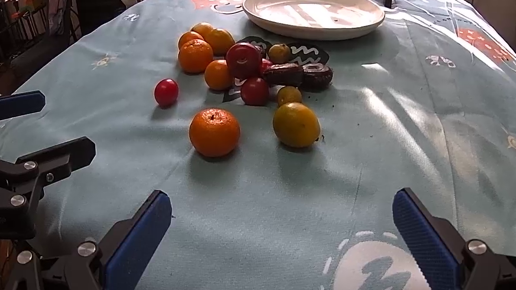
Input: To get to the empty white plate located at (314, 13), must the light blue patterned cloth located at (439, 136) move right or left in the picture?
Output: left
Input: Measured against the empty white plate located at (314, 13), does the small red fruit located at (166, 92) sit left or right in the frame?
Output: left
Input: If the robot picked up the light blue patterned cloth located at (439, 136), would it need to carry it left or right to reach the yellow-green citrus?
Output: left
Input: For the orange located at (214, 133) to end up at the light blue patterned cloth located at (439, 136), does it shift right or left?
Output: right
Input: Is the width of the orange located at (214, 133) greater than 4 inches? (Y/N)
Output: N
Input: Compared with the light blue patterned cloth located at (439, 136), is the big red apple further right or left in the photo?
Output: left
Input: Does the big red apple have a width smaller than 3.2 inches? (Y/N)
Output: Y
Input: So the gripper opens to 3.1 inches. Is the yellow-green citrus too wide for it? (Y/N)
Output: N
